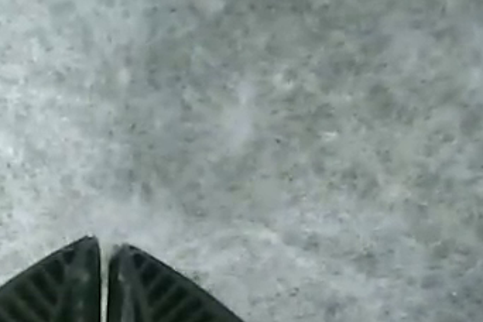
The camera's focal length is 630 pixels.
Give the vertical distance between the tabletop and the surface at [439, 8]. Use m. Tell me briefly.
It's 0.000m up.
